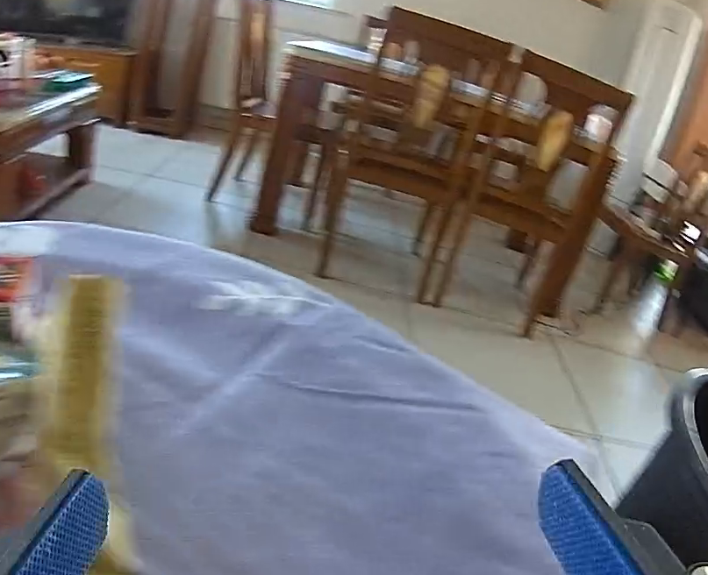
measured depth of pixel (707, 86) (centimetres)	295.0
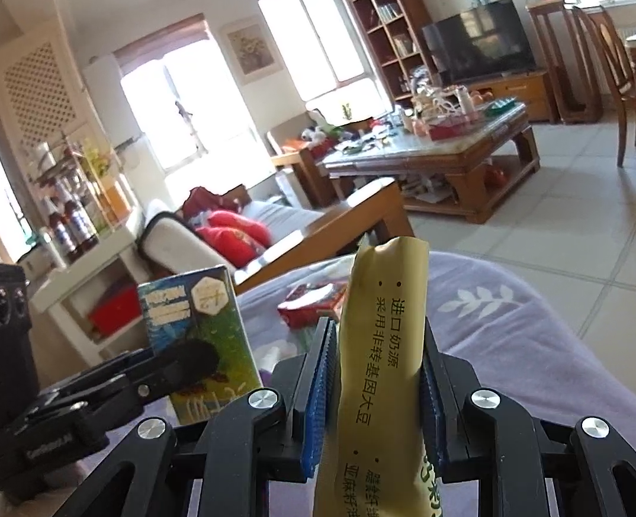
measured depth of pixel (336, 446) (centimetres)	8.9
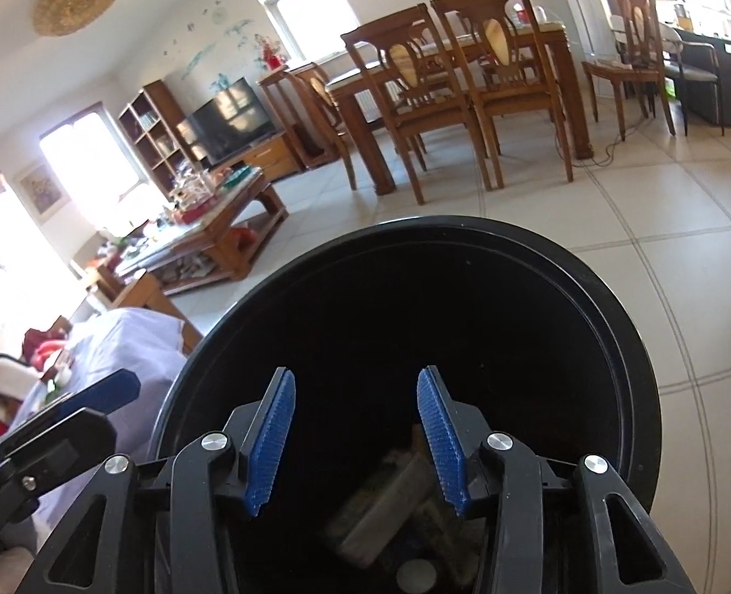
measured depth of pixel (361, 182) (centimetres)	237.7
